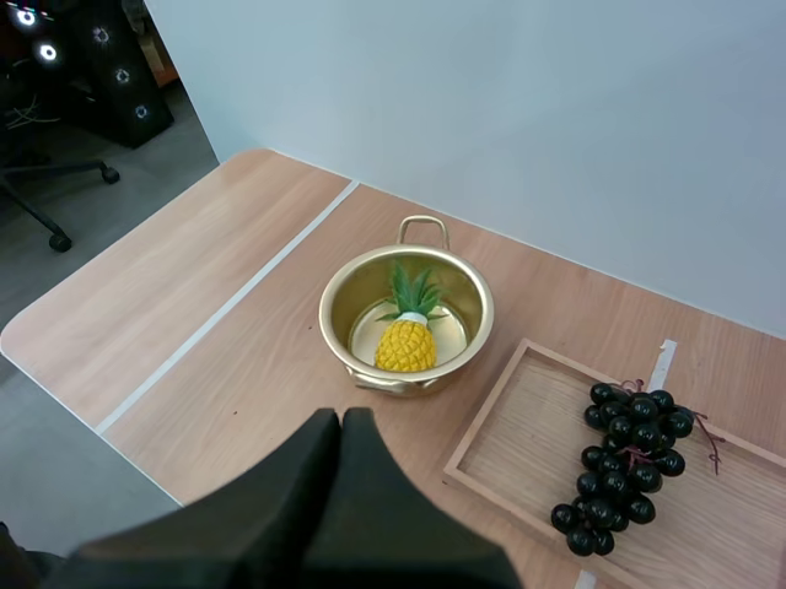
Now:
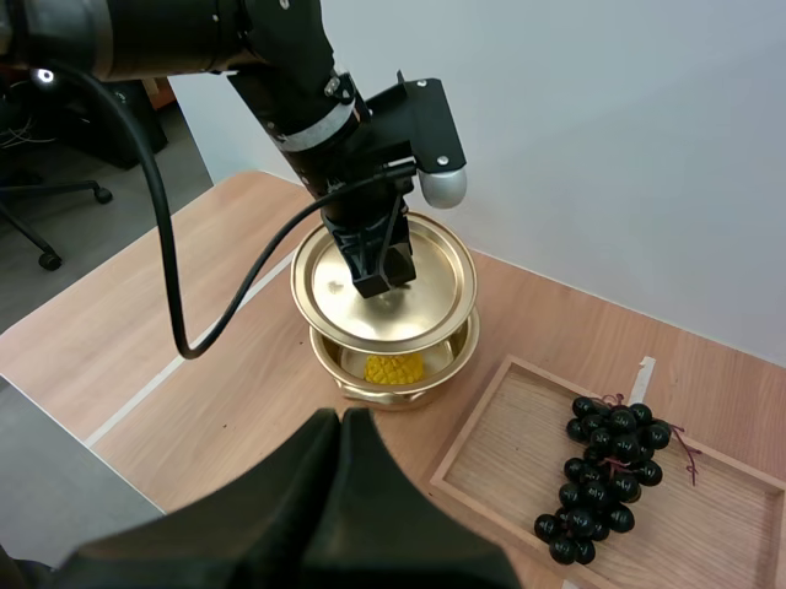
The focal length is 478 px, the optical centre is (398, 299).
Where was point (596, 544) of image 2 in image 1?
[615, 534]
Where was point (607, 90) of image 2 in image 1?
[632, 58]
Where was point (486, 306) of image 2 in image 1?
[501, 288]
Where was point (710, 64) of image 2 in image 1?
[749, 26]
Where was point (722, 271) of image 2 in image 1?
[751, 251]
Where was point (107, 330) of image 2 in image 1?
[115, 315]
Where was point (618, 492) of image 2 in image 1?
[638, 483]
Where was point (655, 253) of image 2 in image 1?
[678, 232]
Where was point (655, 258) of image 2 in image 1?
[678, 237]
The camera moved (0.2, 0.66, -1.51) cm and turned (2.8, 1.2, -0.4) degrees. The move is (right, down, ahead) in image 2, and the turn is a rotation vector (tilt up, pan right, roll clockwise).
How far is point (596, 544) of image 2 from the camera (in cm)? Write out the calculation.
Same point in image 1: (615, 534)
Lens distortion: small
With the camera's turn undone = (615, 534) rotated by (-2.8, -1.2, 0.4) degrees = (607, 563)
Shift in y = 563 - 544 = 19 px
Pixels from centre = 563 - 299 = 264 px
Depth = (focal length * move down - pixels from centre * move ahead) / shift = (478 * 0.66 - 264 * (-1.51)) / 19 = (315.48 - (-398.64)) / 19 = 714.12 / 19 = 37.6 cm
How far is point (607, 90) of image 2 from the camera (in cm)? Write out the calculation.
Same point in image 1: (632, 58)
Lens distortion: small
With the camera's turn undone = (632, 58) rotated by (-2.8, -1.2, 0.4) degrees = (616, 90)
Shift in x = 616 - 607 = 9 px, too small to triangulate
Depth ~ 41.0 cm
